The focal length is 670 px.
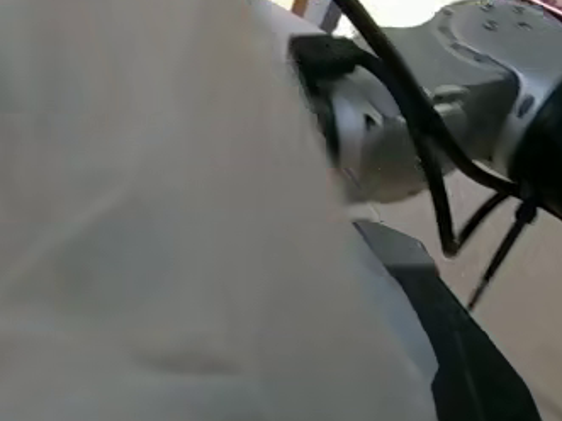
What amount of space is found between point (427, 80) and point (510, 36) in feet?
0.143

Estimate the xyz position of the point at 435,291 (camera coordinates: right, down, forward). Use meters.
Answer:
(0.017, 0.009, 0.075)

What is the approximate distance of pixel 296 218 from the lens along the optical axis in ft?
0.215

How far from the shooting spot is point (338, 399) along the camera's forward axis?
6.1cm

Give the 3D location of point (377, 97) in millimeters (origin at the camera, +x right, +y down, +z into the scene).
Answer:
(31, -37, 218)

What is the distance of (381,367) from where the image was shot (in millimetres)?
61

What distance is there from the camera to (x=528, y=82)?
228 millimetres

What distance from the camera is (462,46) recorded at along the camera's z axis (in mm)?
235

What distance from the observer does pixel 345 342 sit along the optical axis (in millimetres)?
62

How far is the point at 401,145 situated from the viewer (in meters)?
0.224

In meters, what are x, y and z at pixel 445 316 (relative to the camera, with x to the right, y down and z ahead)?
(0.017, 0.011, 0.070)

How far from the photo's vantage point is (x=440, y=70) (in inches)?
8.89

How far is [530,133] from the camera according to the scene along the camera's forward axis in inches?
9.03
